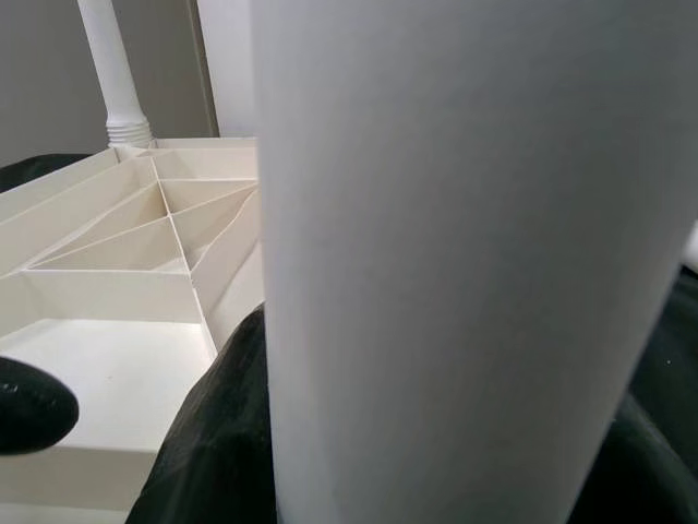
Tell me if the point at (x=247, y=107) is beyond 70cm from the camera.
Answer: No.
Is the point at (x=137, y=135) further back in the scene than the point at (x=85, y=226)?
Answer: Yes.
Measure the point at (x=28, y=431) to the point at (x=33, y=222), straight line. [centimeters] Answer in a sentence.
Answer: From the point at (x=28, y=431) to the point at (x=33, y=222) it is 27.5cm.
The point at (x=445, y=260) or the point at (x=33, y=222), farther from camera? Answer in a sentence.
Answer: Out of the point at (x=445, y=260) and the point at (x=33, y=222), the one further from the camera is the point at (x=33, y=222).
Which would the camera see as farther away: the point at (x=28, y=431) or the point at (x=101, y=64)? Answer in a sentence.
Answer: Of the point at (x=28, y=431) and the point at (x=101, y=64), the more distant from the viewpoint is the point at (x=101, y=64).
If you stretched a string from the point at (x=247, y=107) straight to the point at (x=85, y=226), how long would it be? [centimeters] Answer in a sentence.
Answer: The distance separating the point at (x=247, y=107) and the point at (x=85, y=226) is roughly 26.3cm.
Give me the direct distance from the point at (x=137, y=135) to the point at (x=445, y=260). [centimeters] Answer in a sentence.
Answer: The straight-line distance between the point at (x=137, y=135) and the point at (x=445, y=260) is 50.8cm.
